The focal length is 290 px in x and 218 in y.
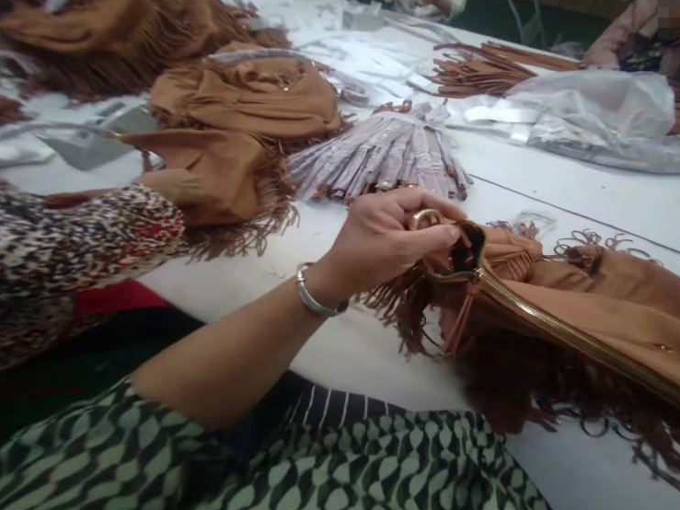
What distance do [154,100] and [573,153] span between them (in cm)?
111.8

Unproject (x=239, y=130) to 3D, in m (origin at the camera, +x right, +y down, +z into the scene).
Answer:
(-0.225, -0.378, 0.699)

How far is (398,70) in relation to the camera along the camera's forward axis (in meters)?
0.85

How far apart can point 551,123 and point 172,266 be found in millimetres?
1042

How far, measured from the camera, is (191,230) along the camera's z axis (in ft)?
2.29

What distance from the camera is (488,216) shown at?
0.59 metres

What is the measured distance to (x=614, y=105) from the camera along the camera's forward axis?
0.56 meters

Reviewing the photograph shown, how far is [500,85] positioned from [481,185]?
22.06 inches

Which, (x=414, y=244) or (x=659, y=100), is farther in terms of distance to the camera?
(x=659, y=100)

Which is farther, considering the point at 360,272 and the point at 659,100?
the point at 659,100

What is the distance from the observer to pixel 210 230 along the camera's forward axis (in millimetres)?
685

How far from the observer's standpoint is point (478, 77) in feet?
2.60

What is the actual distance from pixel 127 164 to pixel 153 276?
1.301 feet

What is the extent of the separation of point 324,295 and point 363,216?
3.15 inches

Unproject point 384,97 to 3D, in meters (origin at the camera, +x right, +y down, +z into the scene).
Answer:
(0.130, -0.652, 0.831)

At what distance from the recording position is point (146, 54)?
887 millimetres

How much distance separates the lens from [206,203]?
1.947 ft

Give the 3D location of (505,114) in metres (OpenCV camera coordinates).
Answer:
(0.509, -0.583, 0.759)

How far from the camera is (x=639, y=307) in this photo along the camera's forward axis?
29.3cm

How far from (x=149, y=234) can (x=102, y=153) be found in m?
0.59
